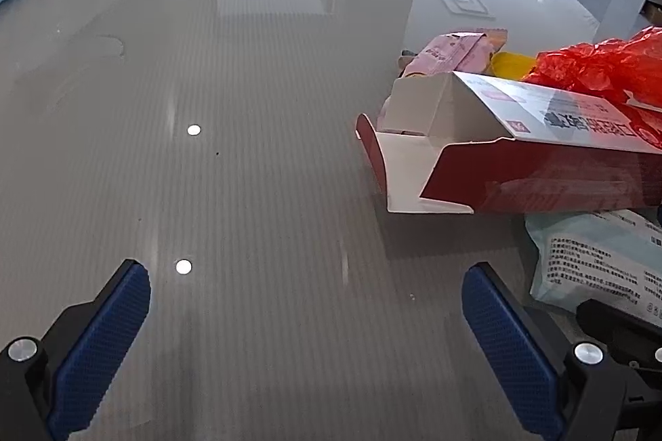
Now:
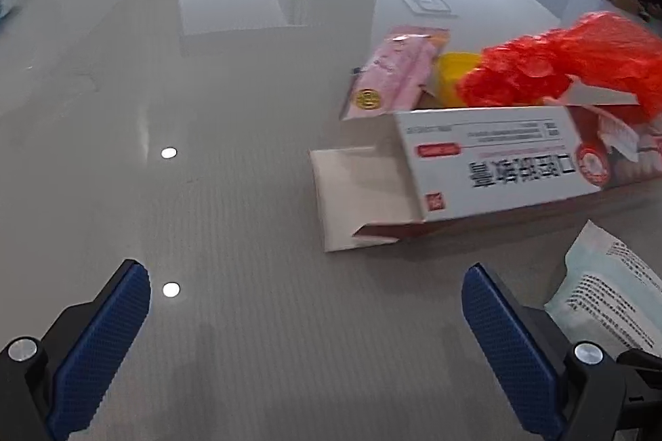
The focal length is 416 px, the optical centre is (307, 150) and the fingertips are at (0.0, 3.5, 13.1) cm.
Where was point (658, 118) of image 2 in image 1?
out of view
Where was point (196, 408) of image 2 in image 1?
[201, 395]
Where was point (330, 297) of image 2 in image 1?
[348, 289]
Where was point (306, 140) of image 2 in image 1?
[336, 130]
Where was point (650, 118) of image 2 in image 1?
out of view
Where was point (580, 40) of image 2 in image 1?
[641, 56]
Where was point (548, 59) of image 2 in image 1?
[606, 72]
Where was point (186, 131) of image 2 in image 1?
[213, 110]
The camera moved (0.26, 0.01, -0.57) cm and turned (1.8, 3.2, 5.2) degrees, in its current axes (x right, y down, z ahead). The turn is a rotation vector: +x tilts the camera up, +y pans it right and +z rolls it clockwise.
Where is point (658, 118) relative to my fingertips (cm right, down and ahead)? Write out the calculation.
In image 1: out of view, so can't triangulate
Depth by eye ≈ 19.7 cm
Right of the camera ≈ 22.8 cm
Down from the camera ≈ -2.1 cm
Offset = (right, down, depth) − fingertips = (22.8, -2.1, 19.7) − (0.0, 3.5, 13.1) = (22.8, -5.6, 6.6) cm
Between the fingers? no
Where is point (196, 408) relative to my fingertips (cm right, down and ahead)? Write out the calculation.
In image 1: (201, 395)
Lens distortion: too large to triangulate
Depth by eye ≈ 13.0 cm
Right of the camera ≈ -4.2 cm
Down from the camera ≈ 9.7 cm
Offset = (right, down, depth) − fingertips = (-4.2, 9.7, 13.0) − (0.0, 3.5, 13.1) = (-4.2, 6.2, -0.1) cm
Between the fingers? no
